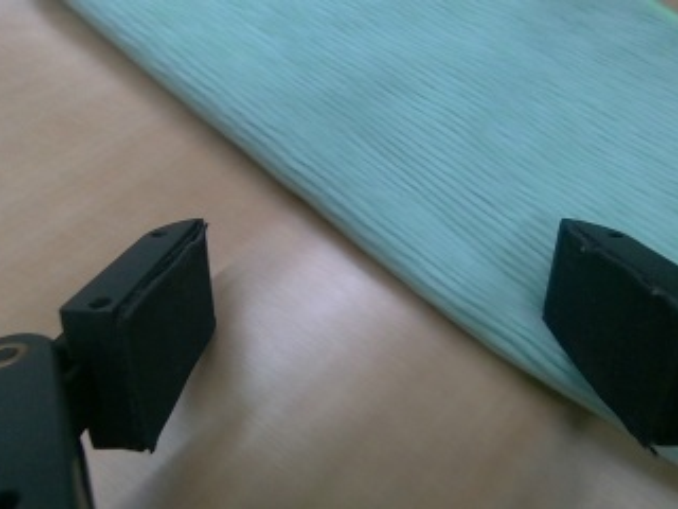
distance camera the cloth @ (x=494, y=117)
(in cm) Looks like 12.9 centimetres.
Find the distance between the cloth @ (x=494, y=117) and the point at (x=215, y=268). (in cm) ~8.7 centimetres
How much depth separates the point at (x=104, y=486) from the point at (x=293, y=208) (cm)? The gap is 2.6 centimetres.
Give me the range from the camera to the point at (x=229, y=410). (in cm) About 9.7 centimetres from the camera.
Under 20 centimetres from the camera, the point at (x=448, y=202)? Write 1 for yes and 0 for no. 1
